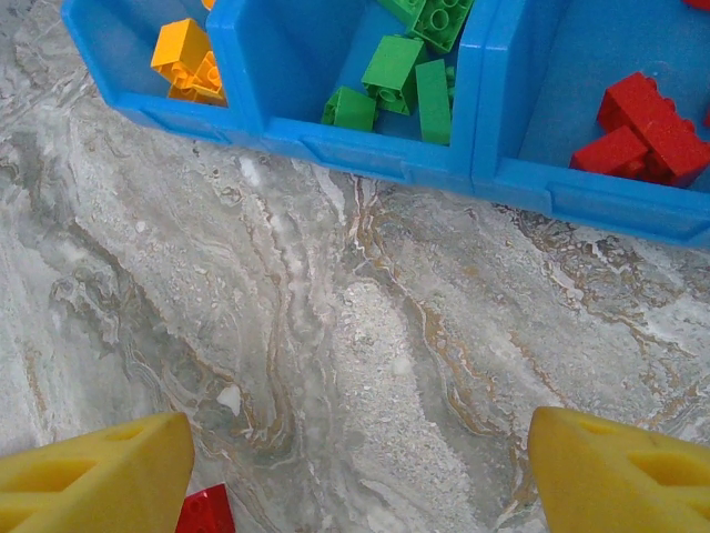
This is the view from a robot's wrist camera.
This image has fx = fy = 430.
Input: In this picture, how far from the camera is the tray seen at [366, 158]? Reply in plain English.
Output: Close to 26.9 centimetres.
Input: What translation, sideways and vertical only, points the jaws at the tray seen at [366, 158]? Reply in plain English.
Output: That's 0.6 centimetres right and 1.8 centimetres up.
